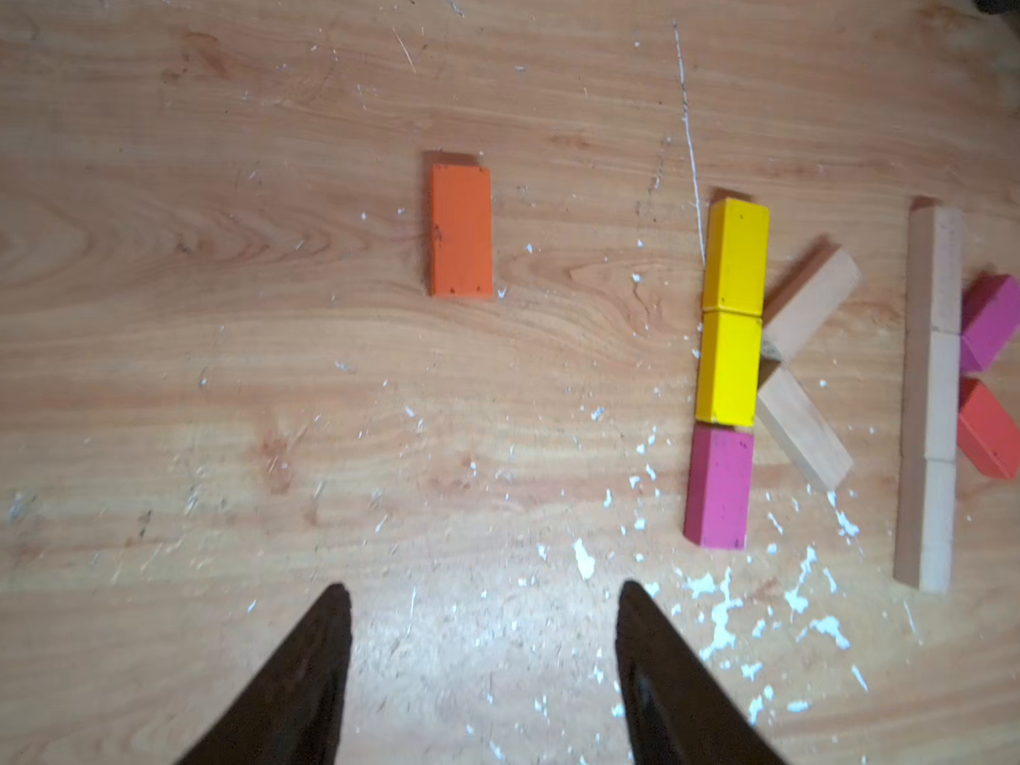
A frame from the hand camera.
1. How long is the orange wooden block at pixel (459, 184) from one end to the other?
6.0 cm
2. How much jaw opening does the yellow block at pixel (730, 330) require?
3.3 cm
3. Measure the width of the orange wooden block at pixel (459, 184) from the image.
2.9 cm
